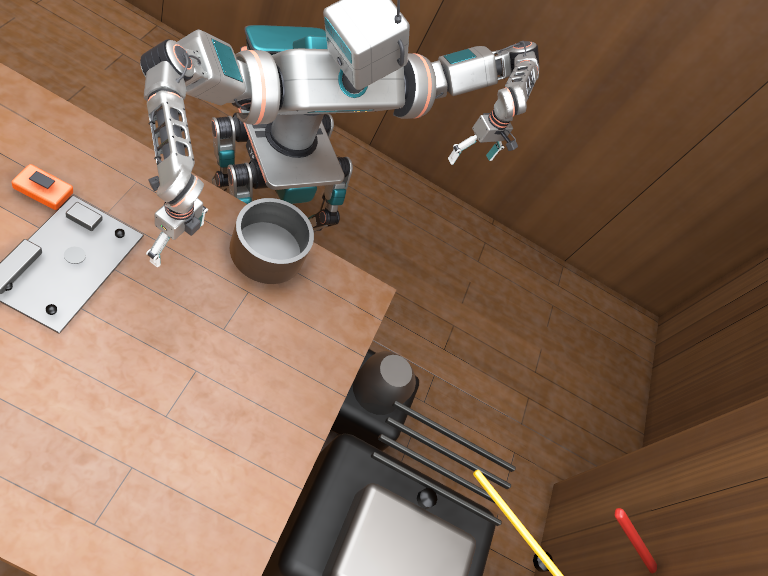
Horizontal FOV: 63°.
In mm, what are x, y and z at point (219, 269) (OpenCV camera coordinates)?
(-468, -53, 1800)

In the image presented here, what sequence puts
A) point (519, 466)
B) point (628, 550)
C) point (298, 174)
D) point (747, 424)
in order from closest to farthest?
point (747, 424) → point (628, 550) → point (298, 174) → point (519, 466)

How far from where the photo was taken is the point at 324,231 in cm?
288.7

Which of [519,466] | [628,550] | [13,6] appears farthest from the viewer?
[13,6]

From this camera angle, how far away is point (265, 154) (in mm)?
2256

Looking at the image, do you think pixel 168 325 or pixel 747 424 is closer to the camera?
pixel 168 325

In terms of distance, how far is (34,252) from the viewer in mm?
1594

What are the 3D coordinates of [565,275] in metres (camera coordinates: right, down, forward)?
(0.952, -0.066, 3.316)

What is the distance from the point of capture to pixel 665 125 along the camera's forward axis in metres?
2.607

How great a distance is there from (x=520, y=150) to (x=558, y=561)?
1.764 m

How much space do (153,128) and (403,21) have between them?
0.697 metres

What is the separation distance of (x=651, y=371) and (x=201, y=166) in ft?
7.881

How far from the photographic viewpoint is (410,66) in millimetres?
2000

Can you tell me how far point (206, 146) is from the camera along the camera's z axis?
9.453 ft

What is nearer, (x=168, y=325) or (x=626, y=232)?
(x=168, y=325)

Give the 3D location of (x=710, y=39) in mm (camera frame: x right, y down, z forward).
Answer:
(1189, -905, 2303)

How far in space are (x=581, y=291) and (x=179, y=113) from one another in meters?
2.434

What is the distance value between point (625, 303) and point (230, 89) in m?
2.488

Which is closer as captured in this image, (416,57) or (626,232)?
(416,57)

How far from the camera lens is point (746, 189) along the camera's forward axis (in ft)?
8.814

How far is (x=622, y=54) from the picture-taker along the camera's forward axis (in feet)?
8.062

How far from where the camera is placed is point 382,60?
5.571ft

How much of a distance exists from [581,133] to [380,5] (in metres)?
1.424
